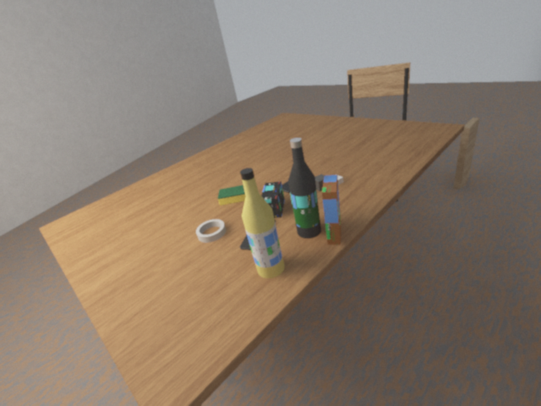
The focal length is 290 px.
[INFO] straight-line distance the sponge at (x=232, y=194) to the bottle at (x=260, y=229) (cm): 47
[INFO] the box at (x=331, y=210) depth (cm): 78
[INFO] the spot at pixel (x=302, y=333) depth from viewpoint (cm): 137
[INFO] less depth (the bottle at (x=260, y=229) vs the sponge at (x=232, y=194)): bottle
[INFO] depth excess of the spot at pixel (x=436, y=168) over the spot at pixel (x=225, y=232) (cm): 139
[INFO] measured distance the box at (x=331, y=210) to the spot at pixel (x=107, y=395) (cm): 131
